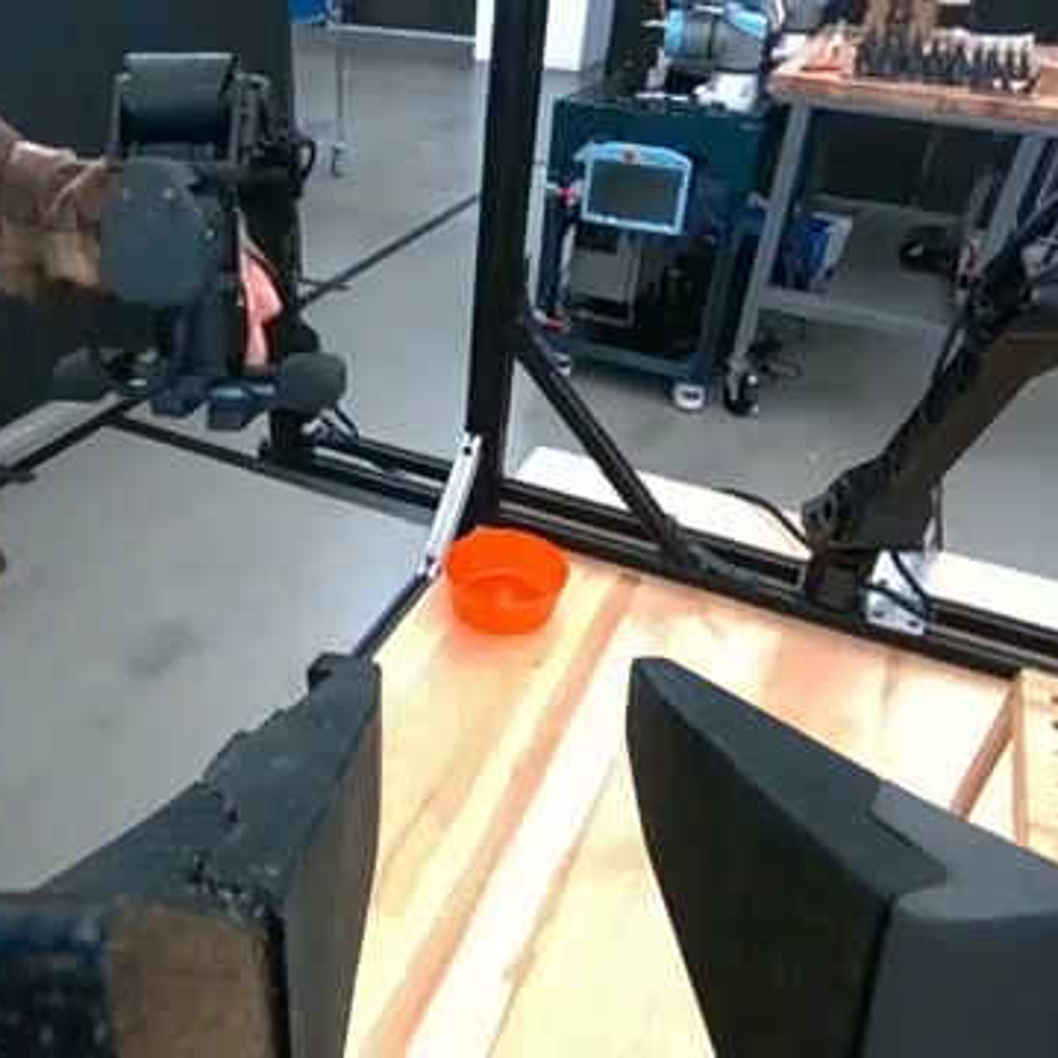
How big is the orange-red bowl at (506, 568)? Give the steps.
Actual span ≈ 11.1 cm
Opposite edges: (448, 581), (565, 581)
Span in pixels = 565 - 448 = 117 px
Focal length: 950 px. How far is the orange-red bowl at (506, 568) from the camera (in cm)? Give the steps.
Depth = focal length · actual span / span in pixels = 950 · 11.1 / 117 = 90.1 cm
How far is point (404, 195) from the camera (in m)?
4.49
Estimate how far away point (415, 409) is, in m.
2.85
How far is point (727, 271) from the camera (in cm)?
273.7
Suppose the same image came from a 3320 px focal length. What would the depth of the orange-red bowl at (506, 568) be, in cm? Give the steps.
Depth = focal length · actual span / span in pixels = 3320 · 11.1 / 117 = 315.0 cm
